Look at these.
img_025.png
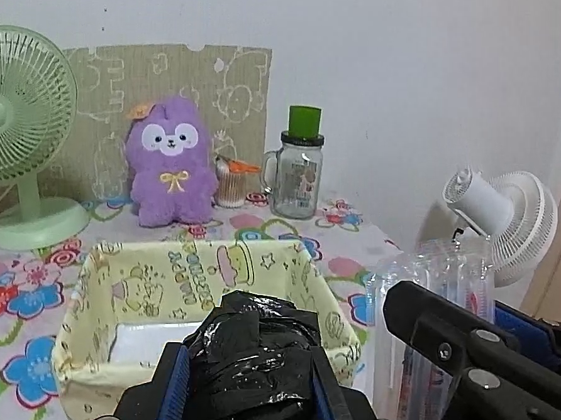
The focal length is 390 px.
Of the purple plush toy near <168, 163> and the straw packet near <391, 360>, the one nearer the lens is the straw packet.
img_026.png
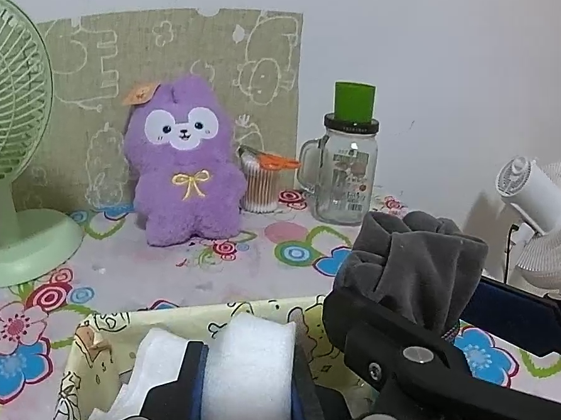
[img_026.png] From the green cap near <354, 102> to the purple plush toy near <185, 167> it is 8.7 inches.
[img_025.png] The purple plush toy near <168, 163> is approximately 5.3 inches in width.
